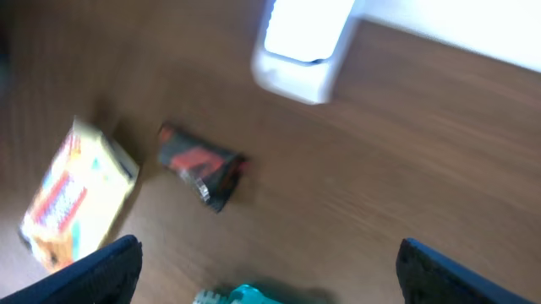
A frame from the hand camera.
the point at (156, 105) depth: 40.8 cm
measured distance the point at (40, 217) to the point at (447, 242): 50.6 cm
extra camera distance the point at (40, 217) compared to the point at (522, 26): 9.4 cm
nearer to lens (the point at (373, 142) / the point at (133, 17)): The point at (373, 142)
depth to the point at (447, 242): 30.0 cm
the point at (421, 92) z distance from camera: 33.0 cm
